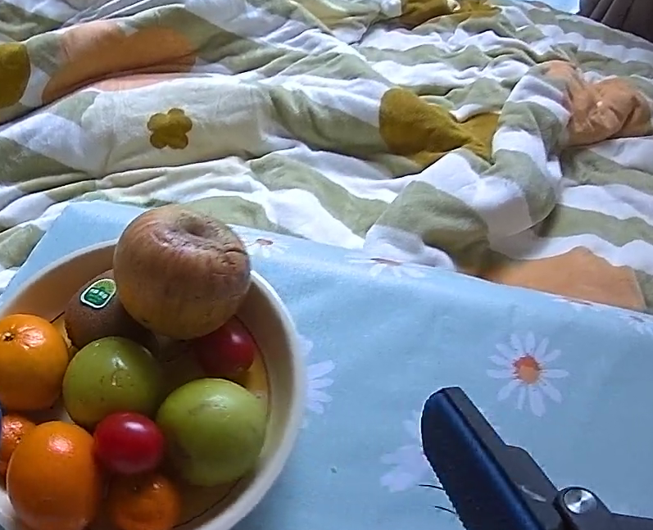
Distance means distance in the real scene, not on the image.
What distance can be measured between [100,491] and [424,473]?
0.167 meters

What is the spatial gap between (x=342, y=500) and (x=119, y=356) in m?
0.138

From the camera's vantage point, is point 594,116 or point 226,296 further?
point 594,116

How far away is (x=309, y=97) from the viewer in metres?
0.697

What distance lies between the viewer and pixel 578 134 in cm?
70.8

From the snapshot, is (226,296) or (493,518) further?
(226,296)

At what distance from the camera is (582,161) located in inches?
27.87

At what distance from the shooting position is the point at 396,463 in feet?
0.846

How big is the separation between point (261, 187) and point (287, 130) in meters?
0.115

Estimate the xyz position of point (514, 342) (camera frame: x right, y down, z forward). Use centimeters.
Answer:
(12.2, 4.9, 30.5)

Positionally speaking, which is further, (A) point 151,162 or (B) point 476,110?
(B) point 476,110

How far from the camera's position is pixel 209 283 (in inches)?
9.18

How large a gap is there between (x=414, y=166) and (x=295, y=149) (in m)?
0.165

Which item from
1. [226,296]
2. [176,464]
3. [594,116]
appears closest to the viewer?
[176,464]

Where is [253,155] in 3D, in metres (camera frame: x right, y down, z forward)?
(-0.098, -0.151, 0.678)

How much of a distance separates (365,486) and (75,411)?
154 millimetres

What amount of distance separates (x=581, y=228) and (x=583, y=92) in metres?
0.282

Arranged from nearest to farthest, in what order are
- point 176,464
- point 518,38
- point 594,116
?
point 176,464 < point 594,116 < point 518,38

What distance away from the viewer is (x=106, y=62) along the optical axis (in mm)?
723

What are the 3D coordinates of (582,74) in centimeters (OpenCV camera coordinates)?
(47.4, -32.1, 77.1)

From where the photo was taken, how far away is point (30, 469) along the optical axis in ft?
0.605

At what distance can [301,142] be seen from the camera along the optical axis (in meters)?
0.688

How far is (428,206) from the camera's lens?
516 millimetres
